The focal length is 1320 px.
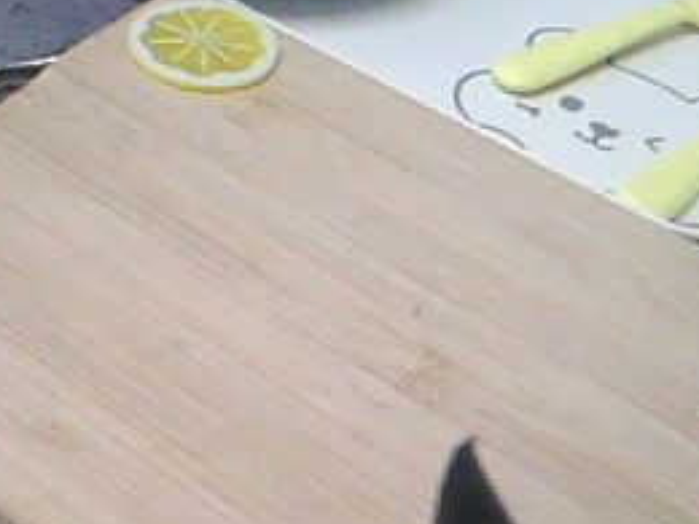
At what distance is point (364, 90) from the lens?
502mm

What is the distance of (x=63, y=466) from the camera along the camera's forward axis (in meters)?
0.353

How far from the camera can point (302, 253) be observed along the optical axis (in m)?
0.432

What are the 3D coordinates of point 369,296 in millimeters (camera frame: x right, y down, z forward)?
(6, 11, 423)

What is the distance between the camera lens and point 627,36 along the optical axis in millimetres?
573

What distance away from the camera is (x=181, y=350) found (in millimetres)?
391

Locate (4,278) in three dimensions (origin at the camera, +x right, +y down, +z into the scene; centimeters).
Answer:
(-10.6, 0.5, 39.8)

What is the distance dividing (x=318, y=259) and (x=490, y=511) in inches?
12.67

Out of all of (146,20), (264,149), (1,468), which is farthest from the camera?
(146,20)

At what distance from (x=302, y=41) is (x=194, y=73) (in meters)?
0.053

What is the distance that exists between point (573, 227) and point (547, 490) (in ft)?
0.380

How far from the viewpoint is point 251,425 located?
0.376 metres

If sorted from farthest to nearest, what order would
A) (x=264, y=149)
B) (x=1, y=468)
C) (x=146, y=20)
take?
(x=146, y=20) > (x=264, y=149) > (x=1, y=468)

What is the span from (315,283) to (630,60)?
218 millimetres

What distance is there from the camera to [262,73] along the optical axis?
49.2cm

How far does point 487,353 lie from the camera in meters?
0.415

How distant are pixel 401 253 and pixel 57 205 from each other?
11.4 cm

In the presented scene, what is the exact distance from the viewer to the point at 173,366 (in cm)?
38.6

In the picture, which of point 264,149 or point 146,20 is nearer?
point 264,149

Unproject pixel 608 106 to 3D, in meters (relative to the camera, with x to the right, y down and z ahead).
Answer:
(0.102, -0.062, 0.549)

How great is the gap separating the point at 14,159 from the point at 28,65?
0.066 metres

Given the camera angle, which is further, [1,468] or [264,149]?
[264,149]
